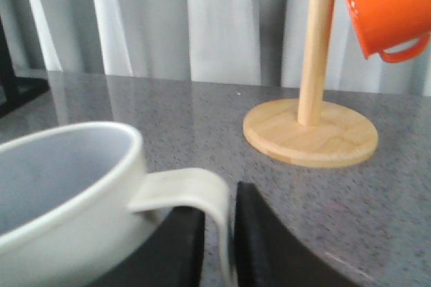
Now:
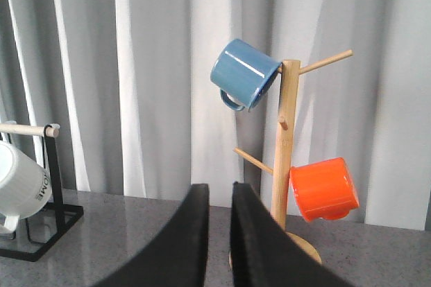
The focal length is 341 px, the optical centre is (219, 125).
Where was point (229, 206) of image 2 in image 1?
[240, 83]
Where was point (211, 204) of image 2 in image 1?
[216, 81]
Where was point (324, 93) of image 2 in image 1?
out of view
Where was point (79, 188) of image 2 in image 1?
[48, 69]
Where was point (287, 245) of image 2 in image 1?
on the gripper
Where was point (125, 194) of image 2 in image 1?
[107, 73]
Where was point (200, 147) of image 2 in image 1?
[201, 0]
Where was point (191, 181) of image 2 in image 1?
[191, 54]
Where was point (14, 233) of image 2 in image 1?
out of view
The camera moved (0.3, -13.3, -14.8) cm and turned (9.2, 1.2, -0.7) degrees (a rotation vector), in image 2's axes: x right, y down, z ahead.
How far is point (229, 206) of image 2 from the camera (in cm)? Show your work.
In image 1: (240, 83)
Lens distortion: small
Without the rotation = (240, 83) rotated by (-9.2, -1.2, 0.7) degrees = (233, 138)
Shift in y = 138 - 206 = -68 px
Pixels from centre = 138 - 125 = 13 px
Depth = (focal length * move down - pixels from centre * move ahead) / shift = (341 * (-13.3) - 13 * (-14.8)) / (-68) = (-4535.3 - (-192.4)) / (-68) = -4342.9 / (-68) = 63.9 cm
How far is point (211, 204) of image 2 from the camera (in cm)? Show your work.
In image 1: (216, 81)
Lens distortion: small
Without the rotation = (216, 81) rotated by (-9.2, -1.2, 0.7) degrees = (209, 136)
Shift in y = 136 - 204 = -68 px
Pixels from centre = 136 - 125 = 11 px
Depth = (focal length * move down - pixels from centre * move ahead) / shift = (341 * (-13.3) - 11 * (-14.8)) / (-68) = (-4535.3 - (-162.8)) / (-68) = -4372.5 / (-68) = 64.3 cm
